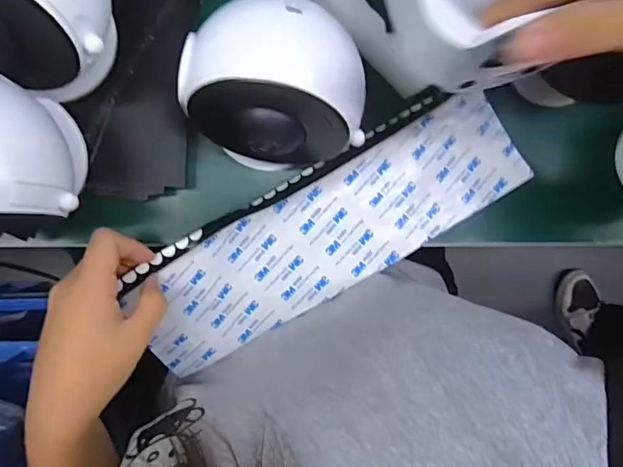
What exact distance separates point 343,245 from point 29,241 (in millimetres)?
227

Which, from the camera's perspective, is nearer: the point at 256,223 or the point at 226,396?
the point at 226,396

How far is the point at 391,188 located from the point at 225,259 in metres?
0.141

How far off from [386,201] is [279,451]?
8.17 inches

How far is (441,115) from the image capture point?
15.16 inches

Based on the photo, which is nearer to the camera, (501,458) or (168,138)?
(501,458)

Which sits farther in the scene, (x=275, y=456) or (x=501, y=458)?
(x=275, y=456)

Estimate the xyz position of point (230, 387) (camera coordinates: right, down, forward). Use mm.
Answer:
(-55, 105, 332)

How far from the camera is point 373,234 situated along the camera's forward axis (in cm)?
38.7

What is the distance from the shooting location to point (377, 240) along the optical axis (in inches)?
15.28

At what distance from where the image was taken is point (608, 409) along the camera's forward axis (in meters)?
0.222

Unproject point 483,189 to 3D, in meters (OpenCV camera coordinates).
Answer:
(0.140, -0.035, 0.395)

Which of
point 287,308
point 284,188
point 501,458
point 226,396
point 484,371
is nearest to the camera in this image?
point 501,458

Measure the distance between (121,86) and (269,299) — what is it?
0.618ft

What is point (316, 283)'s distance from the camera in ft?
1.275

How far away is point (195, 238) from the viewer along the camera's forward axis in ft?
1.106

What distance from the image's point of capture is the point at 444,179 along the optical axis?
15.50 inches

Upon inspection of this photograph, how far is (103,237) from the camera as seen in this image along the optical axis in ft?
0.968

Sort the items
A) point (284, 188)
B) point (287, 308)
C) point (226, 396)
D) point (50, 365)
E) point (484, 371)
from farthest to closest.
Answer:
point (287, 308) → point (284, 188) → point (226, 396) → point (50, 365) → point (484, 371)

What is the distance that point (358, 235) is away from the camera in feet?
1.263

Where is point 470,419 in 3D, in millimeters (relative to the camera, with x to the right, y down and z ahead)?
(74, 87, 228)

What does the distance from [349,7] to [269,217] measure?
0.542 ft
